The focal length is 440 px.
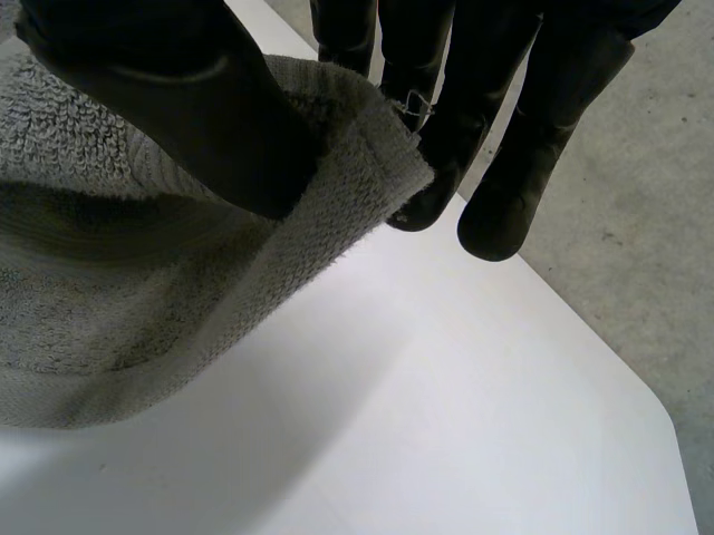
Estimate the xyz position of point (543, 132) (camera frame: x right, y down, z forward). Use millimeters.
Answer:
(54, -37, 123)

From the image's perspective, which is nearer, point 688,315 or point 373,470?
point 373,470

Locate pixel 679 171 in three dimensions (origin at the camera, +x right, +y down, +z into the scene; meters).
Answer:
(0.410, -0.116, 0.545)

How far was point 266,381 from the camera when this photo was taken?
25.7cm

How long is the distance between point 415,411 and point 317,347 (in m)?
0.084

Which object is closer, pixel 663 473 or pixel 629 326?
pixel 663 473

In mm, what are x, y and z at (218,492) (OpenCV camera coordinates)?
(-62, 106, 202)

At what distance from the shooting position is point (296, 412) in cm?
25.3

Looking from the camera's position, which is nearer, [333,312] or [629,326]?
[333,312]

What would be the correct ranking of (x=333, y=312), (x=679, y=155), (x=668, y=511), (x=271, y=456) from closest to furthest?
(x=271, y=456)
(x=333, y=312)
(x=668, y=511)
(x=679, y=155)

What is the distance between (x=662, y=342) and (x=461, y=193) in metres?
0.349

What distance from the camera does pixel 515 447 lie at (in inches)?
13.64

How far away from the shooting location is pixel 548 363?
1.564 ft

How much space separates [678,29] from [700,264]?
288 millimetres

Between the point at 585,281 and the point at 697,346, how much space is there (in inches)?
6.31

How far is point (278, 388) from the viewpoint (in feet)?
0.845

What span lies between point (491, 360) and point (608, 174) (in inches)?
13.58

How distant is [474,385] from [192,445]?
0.792ft

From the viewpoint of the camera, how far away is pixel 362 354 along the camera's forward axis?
0.317m

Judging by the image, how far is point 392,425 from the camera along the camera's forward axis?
0.289m

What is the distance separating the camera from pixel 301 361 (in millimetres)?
282

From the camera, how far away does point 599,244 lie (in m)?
0.611

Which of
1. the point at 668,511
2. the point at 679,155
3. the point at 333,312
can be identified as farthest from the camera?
the point at 679,155
